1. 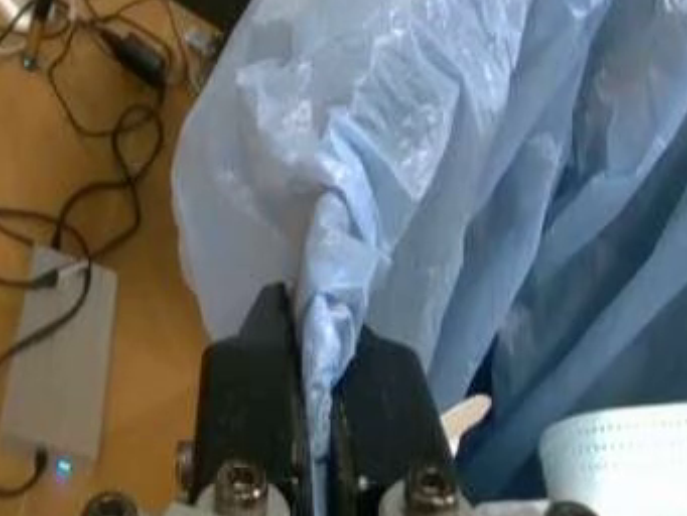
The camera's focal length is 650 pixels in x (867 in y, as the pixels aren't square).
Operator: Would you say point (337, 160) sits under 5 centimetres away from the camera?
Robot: nope
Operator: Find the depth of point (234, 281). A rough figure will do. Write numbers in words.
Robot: fifteen centimetres
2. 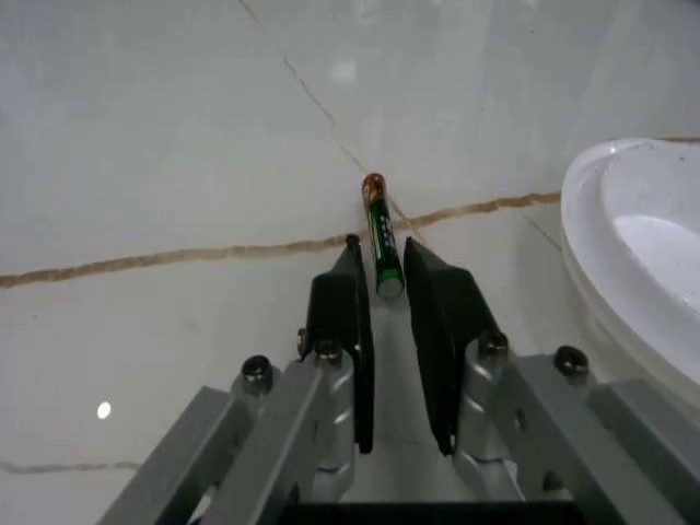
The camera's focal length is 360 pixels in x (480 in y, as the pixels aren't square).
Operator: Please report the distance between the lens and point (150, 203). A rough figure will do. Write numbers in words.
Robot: fourteen centimetres
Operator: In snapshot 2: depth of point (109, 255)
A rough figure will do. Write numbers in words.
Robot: thirteen centimetres
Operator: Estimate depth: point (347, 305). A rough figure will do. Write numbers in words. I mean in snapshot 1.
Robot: twelve centimetres
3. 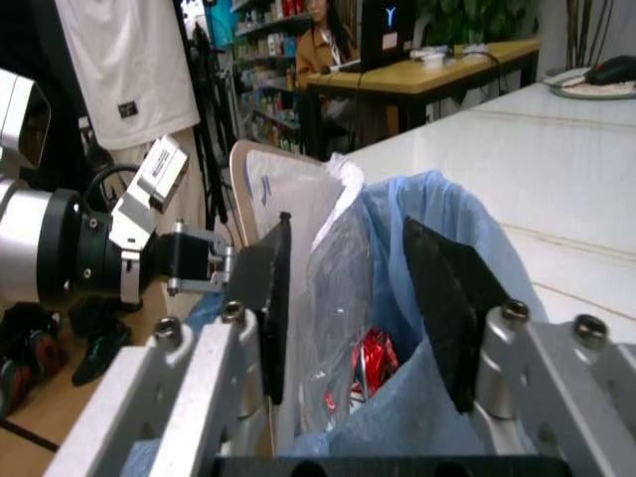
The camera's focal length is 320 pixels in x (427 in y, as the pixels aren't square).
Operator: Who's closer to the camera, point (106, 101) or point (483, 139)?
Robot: point (483, 139)
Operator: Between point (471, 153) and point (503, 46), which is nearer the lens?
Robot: point (471, 153)
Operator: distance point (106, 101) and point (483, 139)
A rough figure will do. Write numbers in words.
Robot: ninety-six centimetres
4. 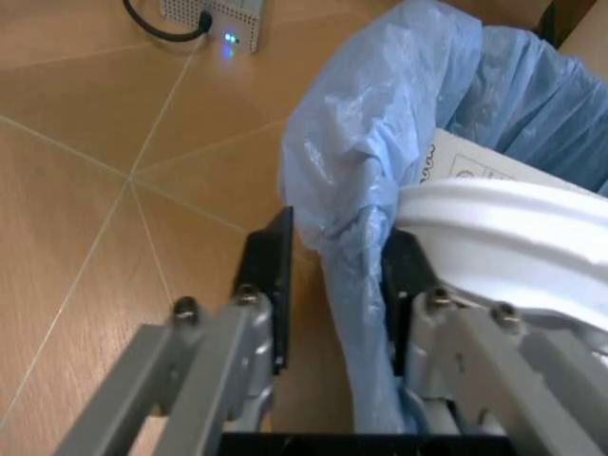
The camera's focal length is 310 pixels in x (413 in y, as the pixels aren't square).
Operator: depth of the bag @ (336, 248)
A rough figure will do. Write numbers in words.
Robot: twelve centimetres
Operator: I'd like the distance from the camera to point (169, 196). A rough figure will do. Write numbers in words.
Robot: thirty-five centimetres
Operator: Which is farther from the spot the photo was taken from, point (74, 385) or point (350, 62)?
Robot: point (74, 385)
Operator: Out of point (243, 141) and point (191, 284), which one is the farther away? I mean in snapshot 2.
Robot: point (243, 141)
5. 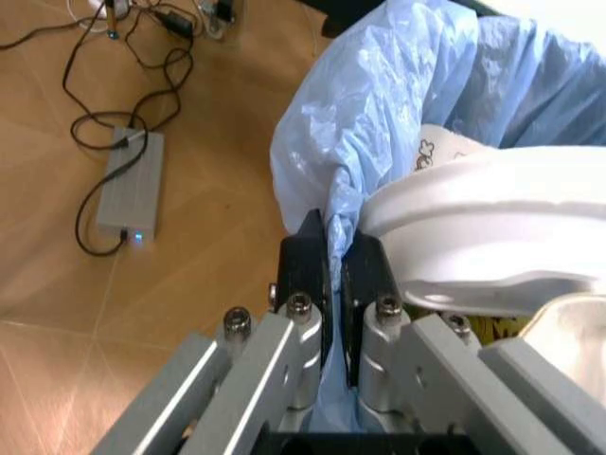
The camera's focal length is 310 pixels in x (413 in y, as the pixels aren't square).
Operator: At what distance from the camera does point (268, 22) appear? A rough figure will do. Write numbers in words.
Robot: one hundred forty-two centimetres
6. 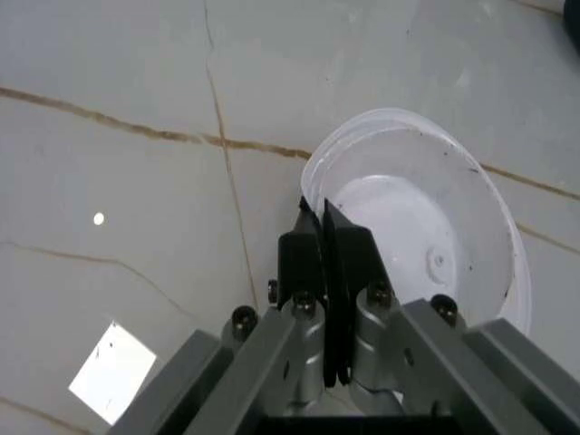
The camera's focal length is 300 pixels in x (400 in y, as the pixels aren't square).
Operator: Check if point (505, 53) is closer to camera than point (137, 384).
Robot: nope
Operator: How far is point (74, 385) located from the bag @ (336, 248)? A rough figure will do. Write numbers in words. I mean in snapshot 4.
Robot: twenty-seven centimetres
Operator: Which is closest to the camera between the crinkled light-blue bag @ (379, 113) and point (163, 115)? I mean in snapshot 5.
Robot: the crinkled light-blue bag @ (379, 113)
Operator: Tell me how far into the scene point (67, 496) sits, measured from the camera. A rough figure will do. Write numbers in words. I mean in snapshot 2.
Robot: nine centimetres
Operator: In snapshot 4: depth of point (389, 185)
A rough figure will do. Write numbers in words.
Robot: eleven centimetres
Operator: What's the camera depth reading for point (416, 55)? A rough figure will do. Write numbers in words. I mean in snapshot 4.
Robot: twelve centimetres
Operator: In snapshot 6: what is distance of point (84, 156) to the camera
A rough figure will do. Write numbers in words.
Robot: fifteen centimetres
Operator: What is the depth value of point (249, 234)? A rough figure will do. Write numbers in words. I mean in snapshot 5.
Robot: ninety-seven centimetres
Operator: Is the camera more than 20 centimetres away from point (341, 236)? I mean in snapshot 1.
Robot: nope
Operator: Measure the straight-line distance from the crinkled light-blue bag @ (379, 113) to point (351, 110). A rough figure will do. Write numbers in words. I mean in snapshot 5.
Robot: one centimetre
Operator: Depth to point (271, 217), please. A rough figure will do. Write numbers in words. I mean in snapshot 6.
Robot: fourteen centimetres
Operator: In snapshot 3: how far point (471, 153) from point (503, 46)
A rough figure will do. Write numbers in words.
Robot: one hundred thirty-four centimetres
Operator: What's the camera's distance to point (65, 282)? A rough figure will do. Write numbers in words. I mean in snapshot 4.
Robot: twenty-nine centimetres
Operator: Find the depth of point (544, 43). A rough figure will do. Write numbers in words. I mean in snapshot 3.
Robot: two hundred thirty-five centimetres
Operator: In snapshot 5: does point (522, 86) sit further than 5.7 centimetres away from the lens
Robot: yep
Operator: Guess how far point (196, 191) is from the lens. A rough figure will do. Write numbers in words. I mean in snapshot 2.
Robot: fifteen centimetres
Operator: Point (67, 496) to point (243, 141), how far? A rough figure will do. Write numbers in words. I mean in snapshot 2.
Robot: twelve centimetres
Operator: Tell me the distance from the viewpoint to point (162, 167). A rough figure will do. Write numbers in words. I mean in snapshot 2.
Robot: sixteen centimetres
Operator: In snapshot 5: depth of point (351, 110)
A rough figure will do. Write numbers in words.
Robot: ten centimetres
